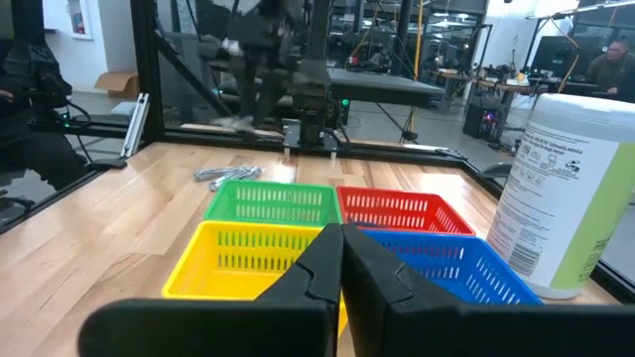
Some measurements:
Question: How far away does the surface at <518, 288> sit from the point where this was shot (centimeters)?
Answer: 28.4 centimeters

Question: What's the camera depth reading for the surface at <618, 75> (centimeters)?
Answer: 323.1 centimeters

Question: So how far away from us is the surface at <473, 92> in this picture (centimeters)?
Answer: 415.3 centimeters

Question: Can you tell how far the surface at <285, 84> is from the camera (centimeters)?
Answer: 43.8 centimeters

